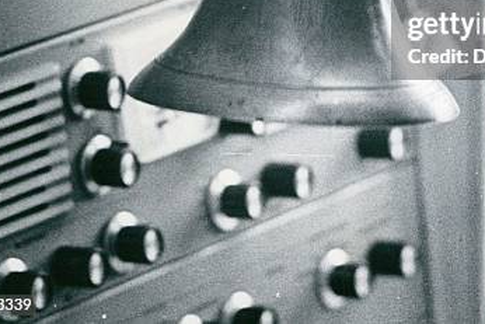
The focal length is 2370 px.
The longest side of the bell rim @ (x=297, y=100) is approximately 16.4 centimetres.
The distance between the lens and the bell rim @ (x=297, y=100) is 117.4 centimetres.
